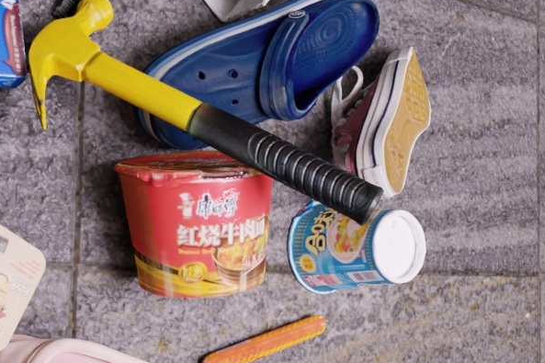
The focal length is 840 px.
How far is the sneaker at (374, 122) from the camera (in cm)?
87.2
